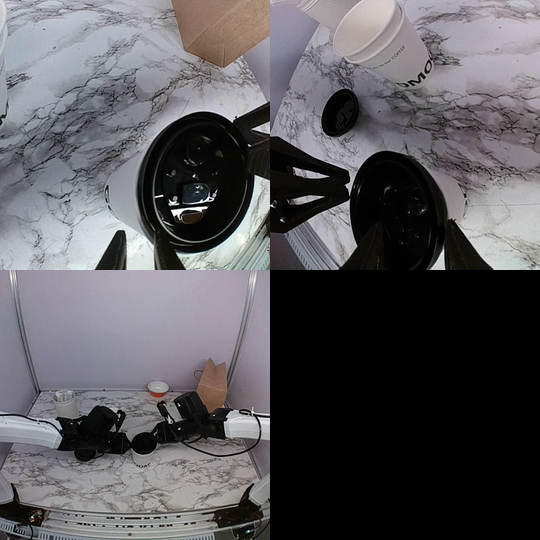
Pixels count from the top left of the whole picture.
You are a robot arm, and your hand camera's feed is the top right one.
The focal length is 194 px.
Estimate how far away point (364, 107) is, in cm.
32.5
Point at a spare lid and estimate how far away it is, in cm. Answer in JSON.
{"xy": [341, 112], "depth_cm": 34.4}
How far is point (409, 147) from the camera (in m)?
0.264
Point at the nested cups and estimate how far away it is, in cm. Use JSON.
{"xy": [382, 44], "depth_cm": 17.1}
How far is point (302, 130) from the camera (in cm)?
42.4
